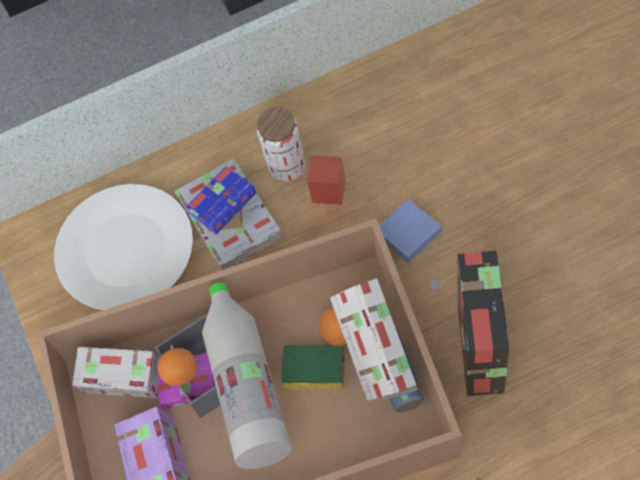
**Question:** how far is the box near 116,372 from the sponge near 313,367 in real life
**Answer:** roughly 0.32m

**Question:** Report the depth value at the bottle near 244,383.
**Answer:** roughly 1.70m

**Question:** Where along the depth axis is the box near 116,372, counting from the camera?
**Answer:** roughly 1.81m

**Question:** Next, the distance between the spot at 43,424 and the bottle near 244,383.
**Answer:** roughly 1.14m

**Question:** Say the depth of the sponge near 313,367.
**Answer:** roughly 1.84m

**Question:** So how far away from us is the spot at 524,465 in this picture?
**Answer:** roughly 1.77m

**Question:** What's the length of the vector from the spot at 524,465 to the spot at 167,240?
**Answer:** roughly 0.75m

